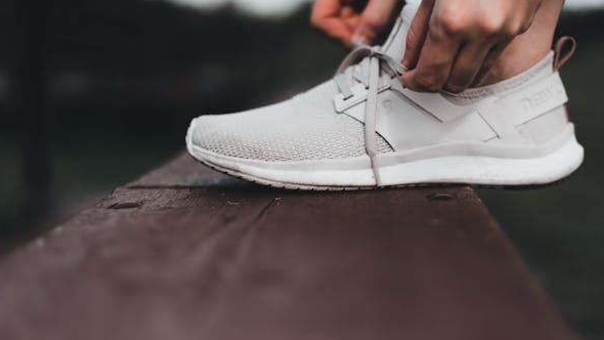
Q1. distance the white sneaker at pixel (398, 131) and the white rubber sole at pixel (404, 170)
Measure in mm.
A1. Best guess: 28 mm.

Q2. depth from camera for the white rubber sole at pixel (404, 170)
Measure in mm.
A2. Approximately 769 mm.

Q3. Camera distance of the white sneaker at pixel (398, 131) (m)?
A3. 0.776 m.

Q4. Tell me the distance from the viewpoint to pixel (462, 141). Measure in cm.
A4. Pixel (462, 141) sits about 78.0 cm away.

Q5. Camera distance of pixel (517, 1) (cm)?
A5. I'd say 66.7 cm.

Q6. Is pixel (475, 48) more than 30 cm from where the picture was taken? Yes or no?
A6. yes

